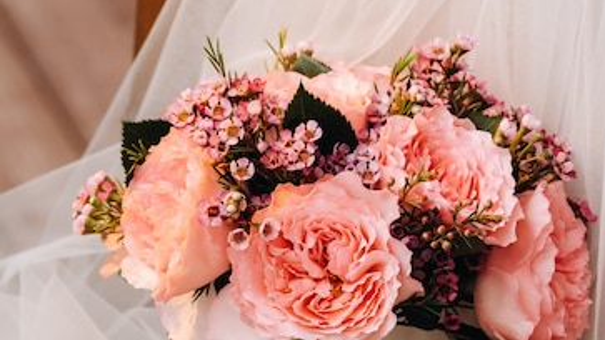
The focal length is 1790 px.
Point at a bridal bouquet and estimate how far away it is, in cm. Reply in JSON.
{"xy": [344, 254], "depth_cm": 87.6}
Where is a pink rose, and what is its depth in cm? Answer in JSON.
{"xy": [319, 269], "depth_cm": 88.2}
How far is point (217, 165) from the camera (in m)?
0.90
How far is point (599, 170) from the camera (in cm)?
97.1
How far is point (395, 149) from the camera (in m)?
0.90
